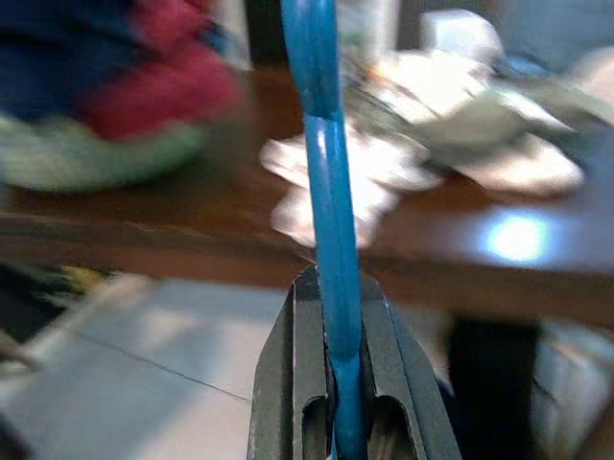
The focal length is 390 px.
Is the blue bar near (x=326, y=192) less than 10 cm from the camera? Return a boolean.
True

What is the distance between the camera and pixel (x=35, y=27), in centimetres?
25.2 cm

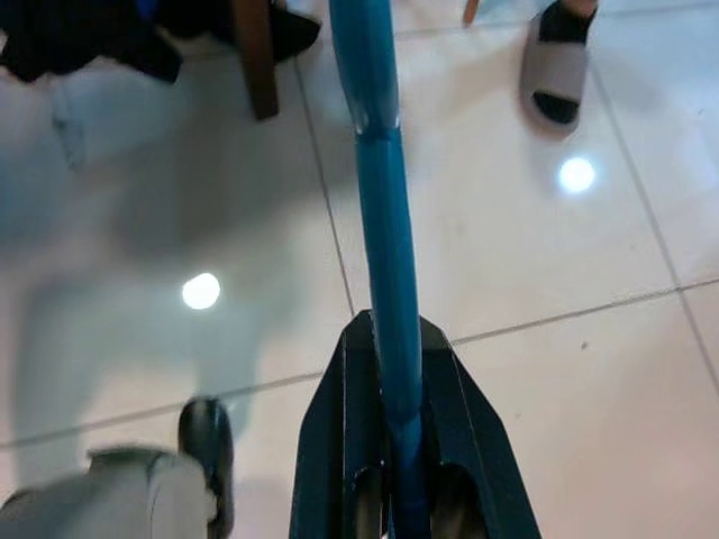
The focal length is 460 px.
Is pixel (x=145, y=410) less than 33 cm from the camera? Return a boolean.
False

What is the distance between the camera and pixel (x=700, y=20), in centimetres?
96.7 cm

